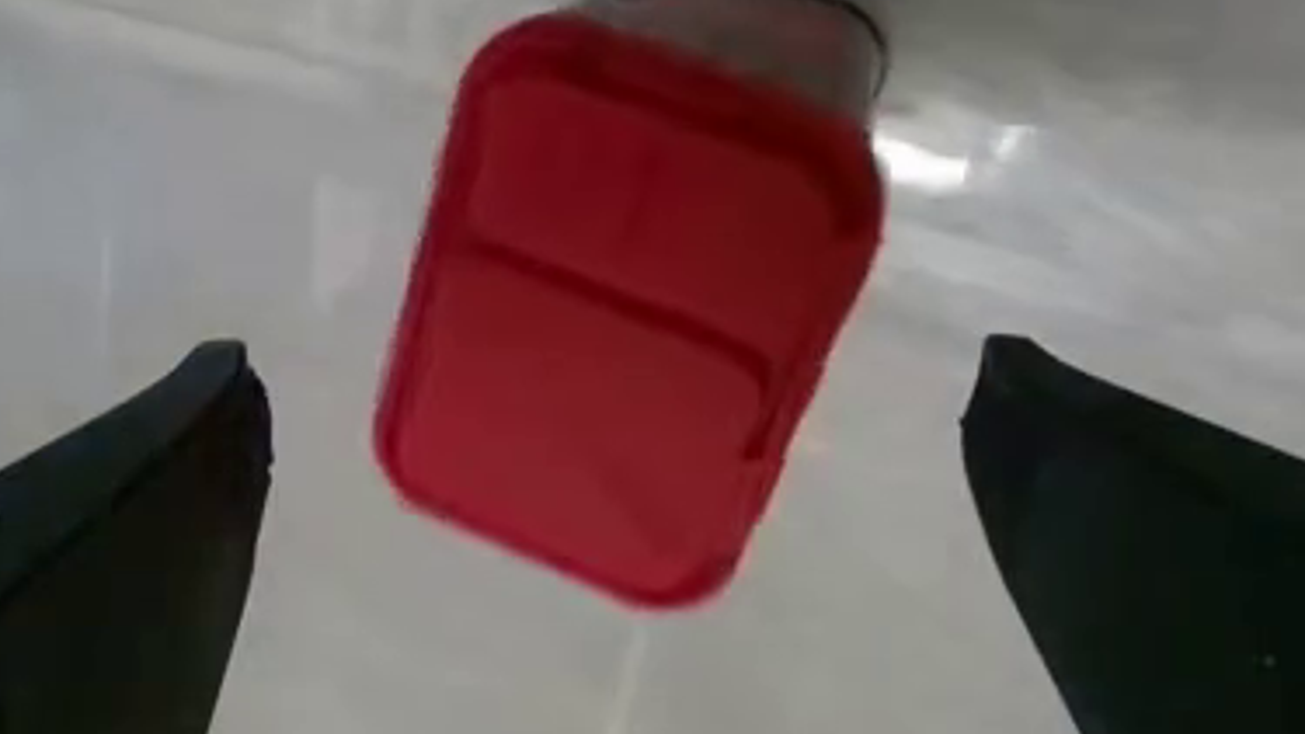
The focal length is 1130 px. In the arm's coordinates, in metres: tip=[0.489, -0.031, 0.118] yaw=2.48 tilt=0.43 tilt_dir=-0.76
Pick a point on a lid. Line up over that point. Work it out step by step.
Lid: pixel (652, 224)
Where the gripper would land: (616, 404)
Gap right in the picture ≈ 0.003 m
Gap up in the picture ≈ 0.020 m
Picture right, in the arm's axes = (cos(yaw), sin(yaw)) = (cos(2.48), sin(2.48)) = (-0.789, 0.614)
Picture up, in the arm's axes = (-sin(yaw), cos(yaw)) = (-0.614, -0.789)
Move = gap right × picture right + gap up × picture up = 0.003 × (-0.789, 0.614) + 0.020 × (-0.614, -0.789) = (-0.015, -0.014) m
New position = tip + move = (0.489, -0.031) + (-0.015, -0.014) = (0.474, -0.045) m
Distance to move = √((-0.015)² + (-0.014)²) = 0.021 m
Lined up before moving (within 0.02 m)? 0.021 ≥ 0.02, so no
